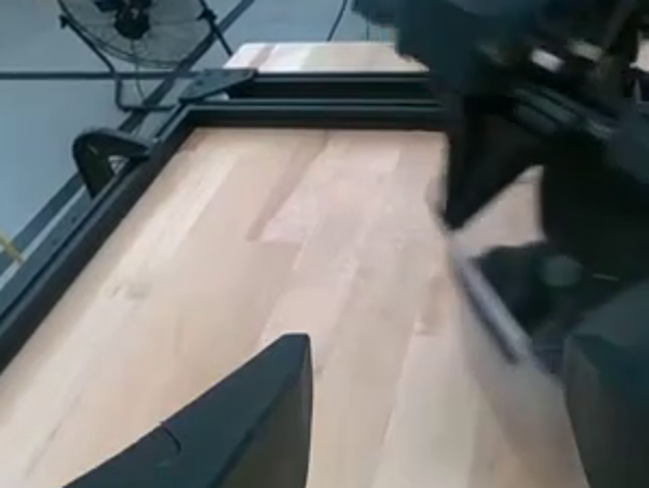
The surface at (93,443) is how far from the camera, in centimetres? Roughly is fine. The depth is 40 centimetres.
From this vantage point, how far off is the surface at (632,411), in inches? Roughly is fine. 3 inches or so.
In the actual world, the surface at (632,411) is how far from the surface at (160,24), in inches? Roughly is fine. It comes to 107 inches.
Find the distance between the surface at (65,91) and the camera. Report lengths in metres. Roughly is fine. Depth: 2.96 metres.
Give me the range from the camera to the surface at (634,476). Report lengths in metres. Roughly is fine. Roughly 0.08 metres from the viewpoint.
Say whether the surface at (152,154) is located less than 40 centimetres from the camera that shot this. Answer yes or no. no
